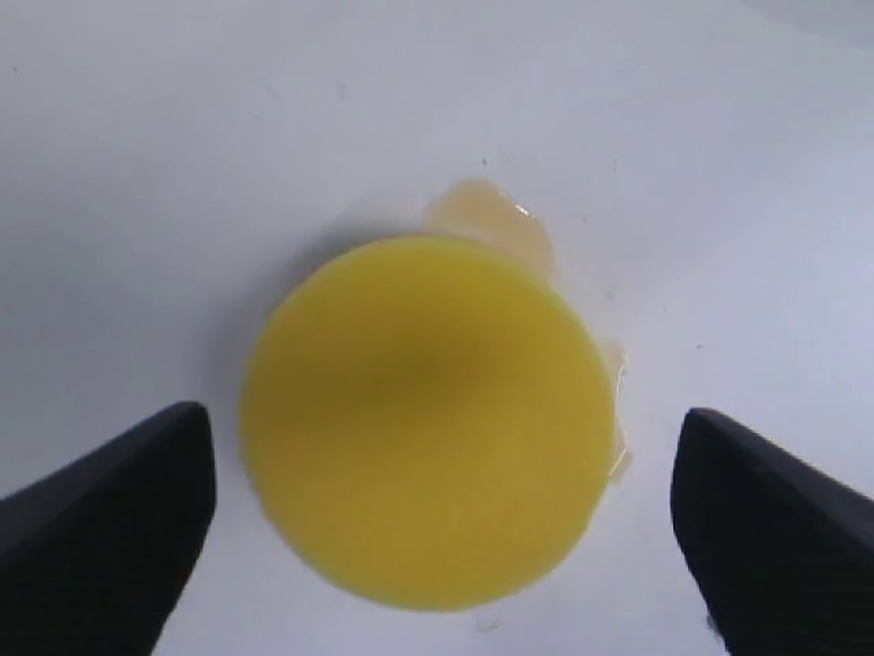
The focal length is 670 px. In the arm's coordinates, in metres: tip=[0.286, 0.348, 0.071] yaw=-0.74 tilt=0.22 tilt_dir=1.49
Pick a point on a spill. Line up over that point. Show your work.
Spill: pixel (490, 220)
Where the gripper would land: (466, 395)
Gap right in the picture ≈ 0.003 m
Gap up in the picture ≈ 0.043 m
Picture right, in the arm's axes = (cos(yaw), sin(yaw)) = (cos(-0.74), sin(-0.74)) = (0.738, -0.674)
Picture up, in the arm's axes = (-sin(yaw), cos(yaw)) = (0.674, 0.738)
Move = gap right × picture right + gap up × picture up = 0.003 × (0.738, -0.674) + 0.043 × (0.674, 0.738) = (0.031, 0.030) m
Target = tip + move = (0.286, 0.348) + (0.031, 0.030) = (0.317, 0.378) m
Length of the move = √(0.031² + 0.030²) = 0.043 m
Lined up already (within 0.02 m)? 0.043 ≥ 0.02, so no
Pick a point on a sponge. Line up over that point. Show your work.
Sponge: pixel (429, 416)
Where the gripper would land: (466, 395)
Gap right in the picture ≈ -0.009 m
Gap up in the picture ≈ -0.006 m
Picture right, in the arm's axes = (cos(yaw), sin(yaw)) = (cos(-0.74), sin(-0.74)) = (0.738, -0.674)
Picture up, in the arm's axes = (-sin(yaw), cos(yaw)) = (0.674, 0.738)
Move = gap right × picture right + gap up × picture up = -0.009 × (0.738, -0.674) + (-0.006) × (0.674, 0.738) = (-0.011, 0.002) m
Target = tip + move = (0.286, 0.348) + (-0.011, 0.002) = (0.275, 0.350) m
Length of the move = √((-0.011)² + 0.002²) = 0.011 m
Lined up already (within 0.02 m)? 0.011 < 0.02, so yes
